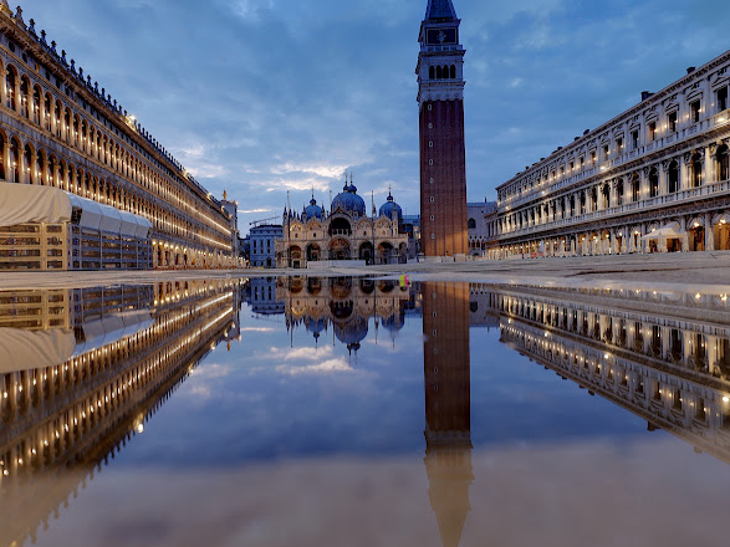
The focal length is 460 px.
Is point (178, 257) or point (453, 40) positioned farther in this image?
point (453, 40)

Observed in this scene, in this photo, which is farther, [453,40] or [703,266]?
[453,40]

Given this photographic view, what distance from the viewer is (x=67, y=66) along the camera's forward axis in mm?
31240

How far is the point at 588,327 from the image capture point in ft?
12.6

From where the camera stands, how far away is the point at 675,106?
35076mm

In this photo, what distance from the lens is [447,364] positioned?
2.60 metres

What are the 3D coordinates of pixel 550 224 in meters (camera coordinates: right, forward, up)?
(21.14, 52.71, 5.61)

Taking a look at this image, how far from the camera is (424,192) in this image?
6211 centimetres

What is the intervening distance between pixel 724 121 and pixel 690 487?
37.8 metres

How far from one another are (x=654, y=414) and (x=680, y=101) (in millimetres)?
41915

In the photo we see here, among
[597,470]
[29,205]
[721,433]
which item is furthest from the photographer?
[29,205]

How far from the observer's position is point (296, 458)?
1.34 m

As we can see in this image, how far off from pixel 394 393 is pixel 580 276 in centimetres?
1312

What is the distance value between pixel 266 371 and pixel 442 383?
948 millimetres

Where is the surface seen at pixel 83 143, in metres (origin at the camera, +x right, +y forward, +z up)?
(-20.36, 33.55, 9.42)

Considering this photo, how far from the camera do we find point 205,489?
45.1 inches

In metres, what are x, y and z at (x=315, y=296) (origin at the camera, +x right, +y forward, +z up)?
(-0.91, 8.48, -0.42)

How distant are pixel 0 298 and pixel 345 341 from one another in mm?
7233

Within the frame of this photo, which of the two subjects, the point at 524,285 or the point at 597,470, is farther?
the point at 524,285

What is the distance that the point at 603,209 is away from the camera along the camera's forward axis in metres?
43.3

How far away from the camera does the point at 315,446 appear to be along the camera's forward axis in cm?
143

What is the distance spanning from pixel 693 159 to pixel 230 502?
40.7 metres

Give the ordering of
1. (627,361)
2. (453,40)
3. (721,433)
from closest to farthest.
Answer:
(721,433) < (627,361) < (453,40)
